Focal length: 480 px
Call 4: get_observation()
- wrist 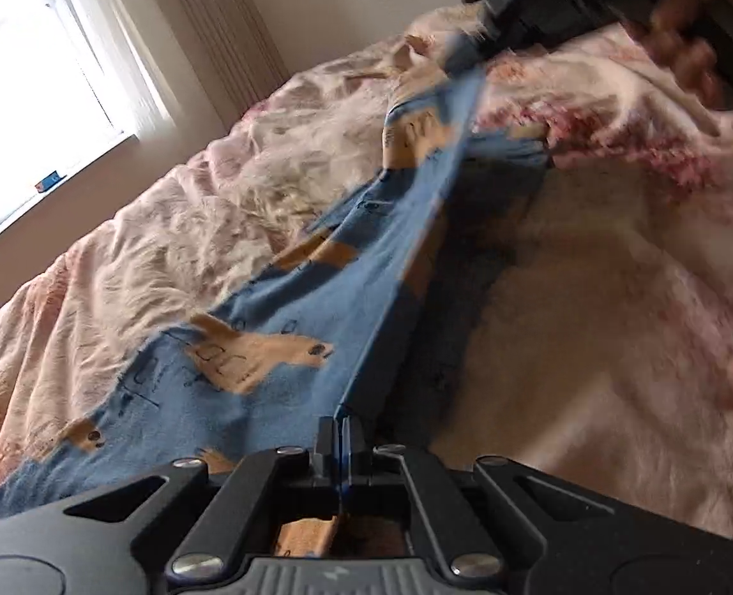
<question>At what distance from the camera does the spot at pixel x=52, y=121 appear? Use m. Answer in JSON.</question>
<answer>{"answer_m": 1.780}</answer>
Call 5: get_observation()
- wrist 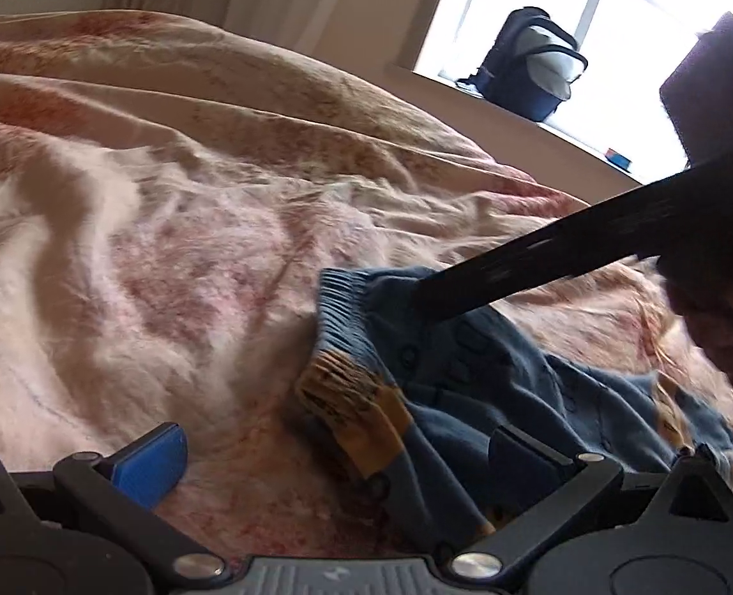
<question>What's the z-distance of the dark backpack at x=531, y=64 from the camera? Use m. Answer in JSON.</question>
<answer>{"answer_m": 1.502}</answer>
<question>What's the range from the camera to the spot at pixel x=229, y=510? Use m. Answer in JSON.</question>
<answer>{"answer_m": 0.128}</answer>
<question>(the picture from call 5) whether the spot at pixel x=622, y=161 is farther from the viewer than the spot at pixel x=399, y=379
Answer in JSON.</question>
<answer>{"answer": true}</answer>
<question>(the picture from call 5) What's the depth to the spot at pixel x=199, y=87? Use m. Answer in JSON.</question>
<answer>{"answer_m": 0.393}</answer>
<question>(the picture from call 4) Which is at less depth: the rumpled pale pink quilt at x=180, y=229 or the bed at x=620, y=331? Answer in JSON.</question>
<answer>{"answer": "bed"}</answer>
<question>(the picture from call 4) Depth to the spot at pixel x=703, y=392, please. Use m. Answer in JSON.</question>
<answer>{"answer_m": 0.142}</answer>
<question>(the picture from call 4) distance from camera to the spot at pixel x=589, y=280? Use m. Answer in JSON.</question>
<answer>{"answer_m": 0.203}</answer>
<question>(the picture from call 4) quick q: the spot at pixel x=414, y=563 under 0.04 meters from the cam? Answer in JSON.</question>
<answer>{"answer": false}</answer>
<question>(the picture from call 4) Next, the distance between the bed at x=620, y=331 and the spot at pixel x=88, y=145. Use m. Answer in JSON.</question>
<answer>{"answer_m": 2.376}</answer>
